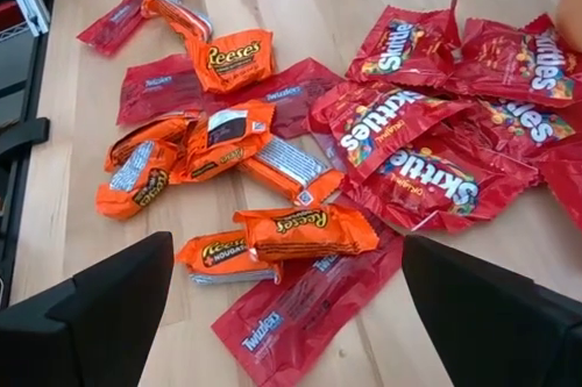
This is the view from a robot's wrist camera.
### To bring the orange candy wrapper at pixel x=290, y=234 to the red packet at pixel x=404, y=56, should the robot move it toward the left or the right side of the image?
Right.

### If someone slid the orange candy wrapper over to the red packet, would it travel up or down in the frame?
Up.

